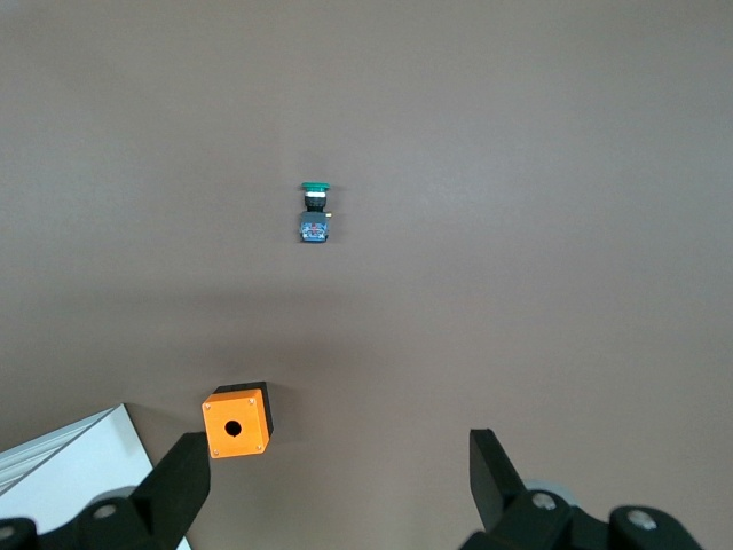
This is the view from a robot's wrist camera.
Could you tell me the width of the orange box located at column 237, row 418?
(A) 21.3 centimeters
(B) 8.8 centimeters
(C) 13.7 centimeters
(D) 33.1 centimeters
B

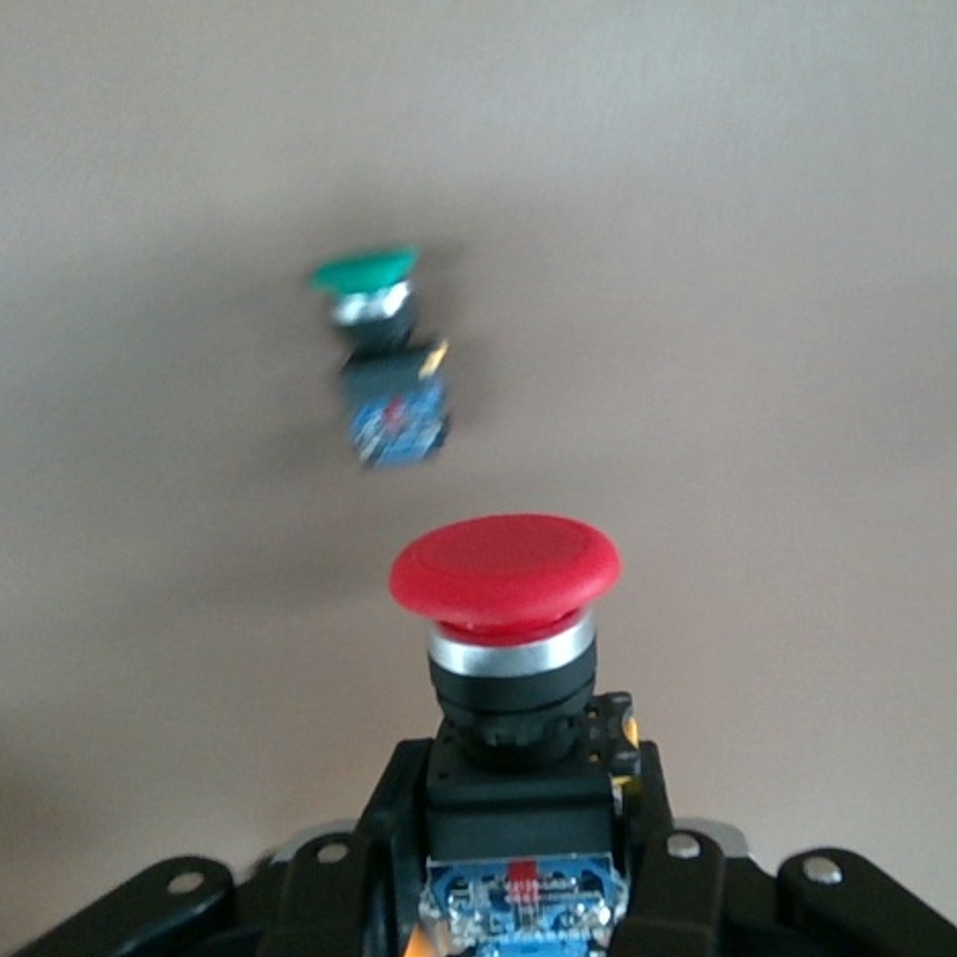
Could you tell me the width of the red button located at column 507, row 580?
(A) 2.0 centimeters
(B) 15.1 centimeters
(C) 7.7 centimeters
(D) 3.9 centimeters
D

